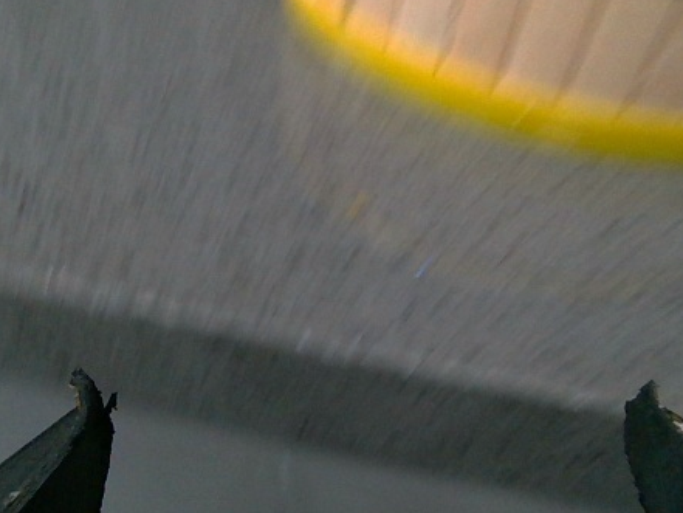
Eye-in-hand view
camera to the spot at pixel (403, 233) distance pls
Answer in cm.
Maybe 15.6 centimetres.

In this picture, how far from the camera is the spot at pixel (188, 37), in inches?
Maybe 8.4 inches.

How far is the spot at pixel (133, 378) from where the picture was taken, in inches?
5.6 inches, roughly.

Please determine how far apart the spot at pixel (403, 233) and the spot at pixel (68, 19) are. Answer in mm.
The distance is about 144 millimetres.

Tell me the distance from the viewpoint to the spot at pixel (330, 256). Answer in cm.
The camera is 14.7 centimetres from the spot at pixel (330, 256).

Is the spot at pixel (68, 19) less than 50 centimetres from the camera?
Yes

